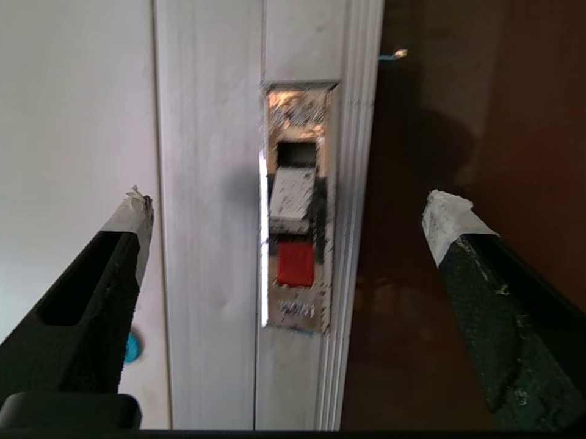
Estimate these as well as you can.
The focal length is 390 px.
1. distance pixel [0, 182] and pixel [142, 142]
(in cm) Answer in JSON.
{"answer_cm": 17.8}
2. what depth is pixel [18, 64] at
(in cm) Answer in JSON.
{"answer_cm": 35.5}
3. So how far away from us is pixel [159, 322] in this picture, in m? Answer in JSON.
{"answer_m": 0.406}
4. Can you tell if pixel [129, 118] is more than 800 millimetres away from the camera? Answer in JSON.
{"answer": false}
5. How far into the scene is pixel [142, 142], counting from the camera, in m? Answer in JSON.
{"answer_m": 0.361}
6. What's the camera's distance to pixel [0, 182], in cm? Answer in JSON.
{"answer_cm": 39.4}
